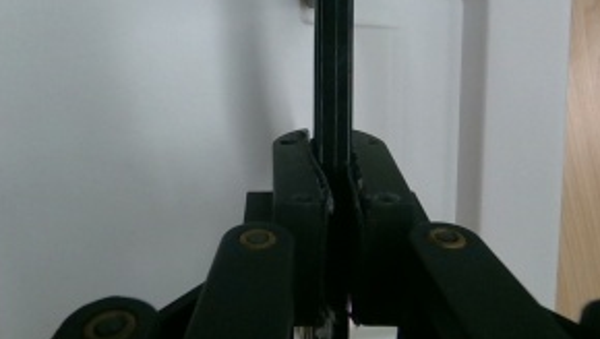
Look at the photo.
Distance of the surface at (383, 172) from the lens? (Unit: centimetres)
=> Approximately 8.8 centimetres.
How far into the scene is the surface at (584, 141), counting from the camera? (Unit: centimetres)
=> It's roughly 38.2 centimetres from the lens.
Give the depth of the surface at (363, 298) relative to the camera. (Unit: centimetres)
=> 8.1 centimetres or so.
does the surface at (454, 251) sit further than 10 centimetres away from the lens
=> No.
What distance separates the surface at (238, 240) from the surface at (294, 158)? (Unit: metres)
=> approx 0.029 metres
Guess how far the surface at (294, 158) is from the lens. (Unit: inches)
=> Roughly 3.8 inches from the viewpoint.
